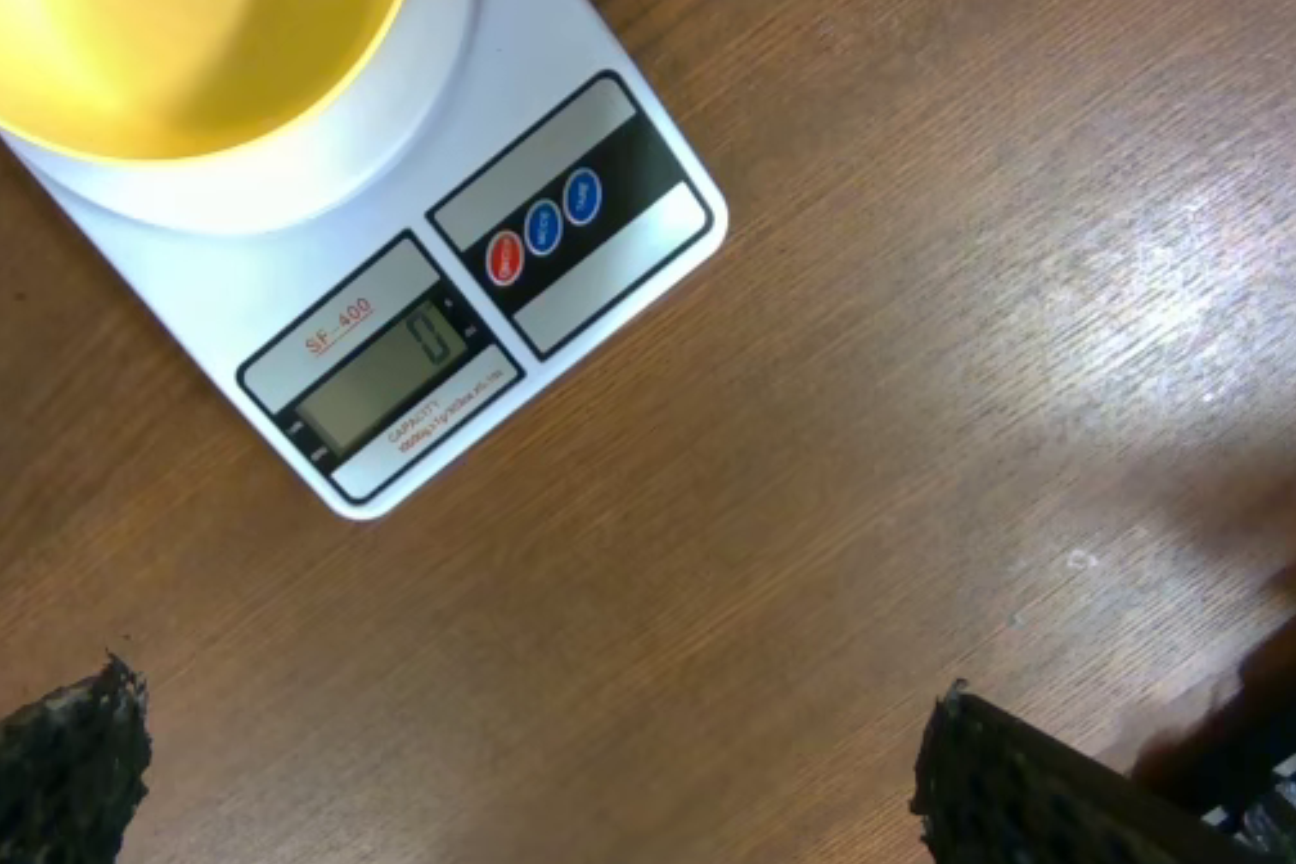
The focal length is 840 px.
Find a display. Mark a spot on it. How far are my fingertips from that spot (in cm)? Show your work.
Where the fingertips would meet: pixel (538, 731), depth ≈ 9.5 cm
Display: pixel (417, 345), depth ≈ 25.0 cm
Ahead = object depth - fingertip depth = 25.0 - 9.5 = 15.5 cm
Right of the fingertips ≈ -3.8 cm
Down from the fingertips ≈ -6.1 cm
Distance = √(ahead² + right² + down²) = √(15.5² + (-3.8)² + (-6.1)²) = 17.1 cm
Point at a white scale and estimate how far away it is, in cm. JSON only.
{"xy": [381, 294], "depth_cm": 24.4}
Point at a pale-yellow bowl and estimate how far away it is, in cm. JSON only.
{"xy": [129, 65], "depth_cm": 21.1}
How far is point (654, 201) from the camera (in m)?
0.25
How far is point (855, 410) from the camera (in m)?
0.28
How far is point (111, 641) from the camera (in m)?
0.28
